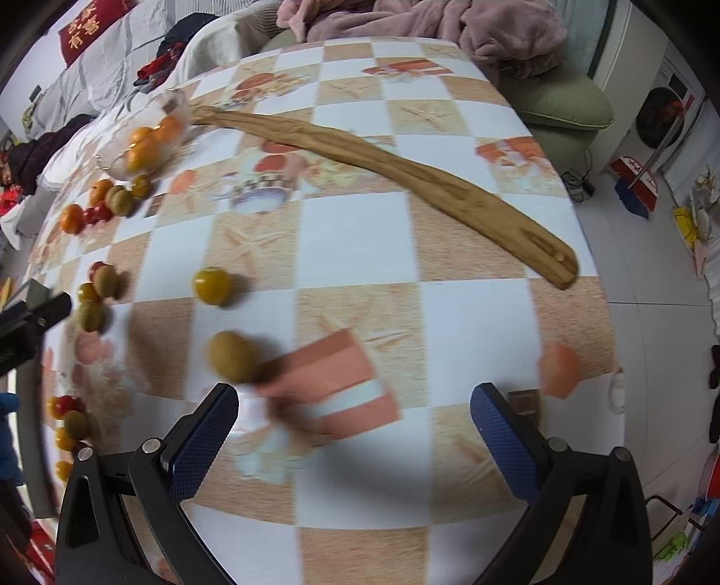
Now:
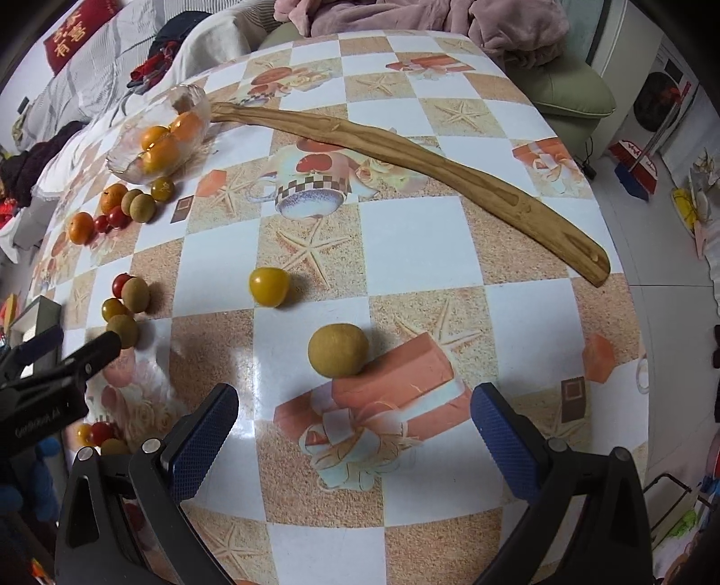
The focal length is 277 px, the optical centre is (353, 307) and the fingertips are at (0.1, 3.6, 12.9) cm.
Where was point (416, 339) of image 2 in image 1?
[335, 335]
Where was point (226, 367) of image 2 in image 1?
[168, 350]
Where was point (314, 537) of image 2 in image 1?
[231, 525]
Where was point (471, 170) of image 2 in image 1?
[420, 165]
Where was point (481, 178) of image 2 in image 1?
[430, 173]
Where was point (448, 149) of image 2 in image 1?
[404, 147]
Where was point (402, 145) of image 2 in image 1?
[354, 144]
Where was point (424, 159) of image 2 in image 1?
[373, 156]
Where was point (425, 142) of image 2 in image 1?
[381, 141]
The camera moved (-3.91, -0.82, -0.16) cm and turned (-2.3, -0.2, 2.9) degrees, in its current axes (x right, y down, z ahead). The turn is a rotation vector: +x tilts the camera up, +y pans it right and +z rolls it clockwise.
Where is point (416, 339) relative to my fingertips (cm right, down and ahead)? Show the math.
In image 1: (335, 335)
Lens distortion: small
With the camera's turn undone = (335, 335) rotated by (2.3, 0.2, -2.9) degrees = (337, 325)
Disparity in x = 337 - 416 = -79 px
Pixels from centre = 337 - 353 = -16 px
Depth = (focal length × move right - pixels from centre × move ahead) / disparity = (277 × (-3.91) - (-16) × (-0.16)) / (-79) = (-1083.07 - 2.56) / (-79) = -1085.63 / (-79) = 13.7 cm
Right of the camera = (x - centre x) × depth / focal length = (416 - 353) × 13.7 / 277 = 3.1 cm
Down from the camera = (y - centre y) × depth / focal length = (339 - 307) × 13.7 / 277 = 1.6 cm
From the fingertips = (right, down, depth) - fingertips = (3.1, 1.6, 13.7) - (0.1, 3.6, 12.9) = (3.0, -2.0, 0.8) cm
Between the fingers? maybe
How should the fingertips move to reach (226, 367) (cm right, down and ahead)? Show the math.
In image 1: (168, 350)
Lens distortion: too large to triangulate
Depth ≈ 14.5 cm
Right of the camera ≈ -7.3 cm
Down from the camera ≈ 3.5 cm
From the fingertips = (right, down, depth) - fingertips = (-7.3, 3.5, 14.5) - (0.1, 3.6, 12.9) = (-7.4, -0.1, 1.6) cm
Between the fingers? no
